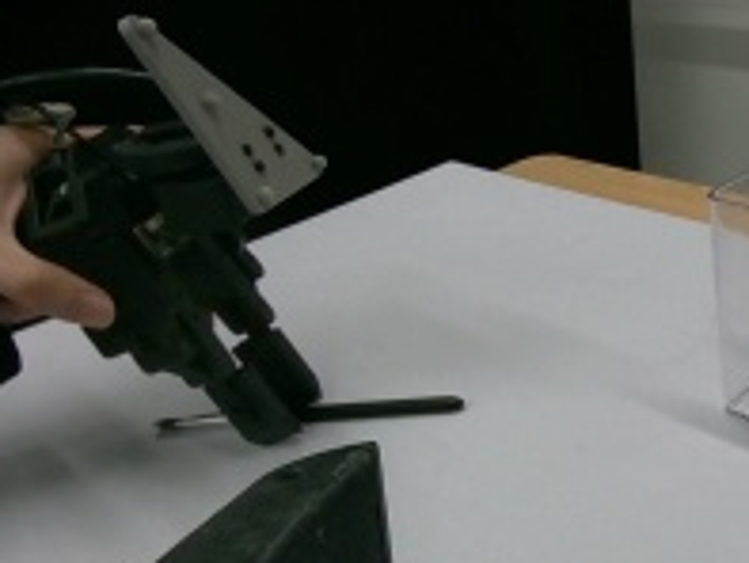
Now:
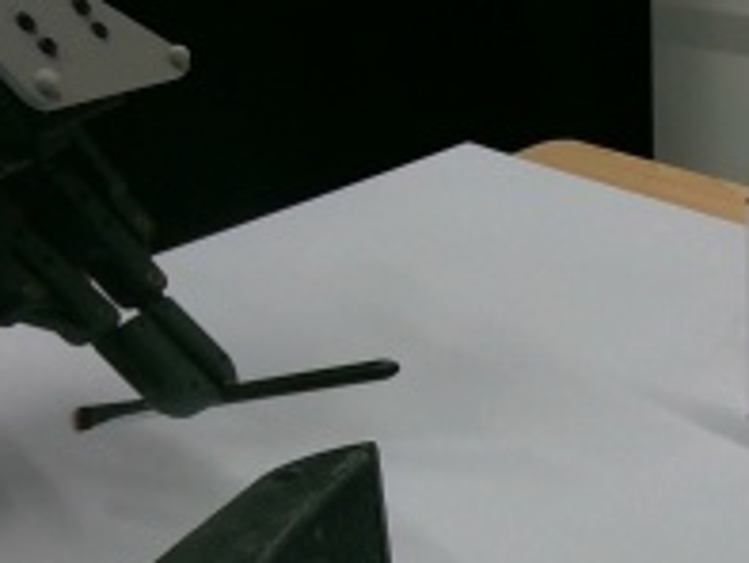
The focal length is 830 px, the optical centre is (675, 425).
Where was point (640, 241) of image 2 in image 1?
[620, 247]
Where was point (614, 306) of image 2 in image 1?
[594, 311]
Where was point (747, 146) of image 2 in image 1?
[735, 156]
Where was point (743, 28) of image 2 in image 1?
[726, 40]
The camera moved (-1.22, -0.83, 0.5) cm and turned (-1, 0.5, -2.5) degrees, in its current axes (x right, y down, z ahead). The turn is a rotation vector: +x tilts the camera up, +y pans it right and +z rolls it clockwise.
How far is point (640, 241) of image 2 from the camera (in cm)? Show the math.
Match in image 1: (620, 247)
Lens distortion: small
With the camera's turn undone = (620, 247) rotated by (1, -0.5, 2.5) degrees = (621, 229)
Parallax in x = 621 - 640 = -19 px
Pixels from centre = 621 - 675 = -54 px
Depth = (focal length * move right - pixels from centre * move ahead) / parallax = (830 * (-1.22) - (-54) * 0.5) / (-19) = (-1012.6 - (-27)) / (-19) = -985.6 / (-19) = 51.9 cm
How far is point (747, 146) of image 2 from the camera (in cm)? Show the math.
Match in image 1: (735, 156)
Lens distortion: small
With the camera's turn undone = (735, 156) rotated by (1, -0.5, 2.5) degrees = (740, 143)
Parallax in x = 740 - 747 = -7 px, too small to triangulate
Depth by eye ≈ 174.9 cm
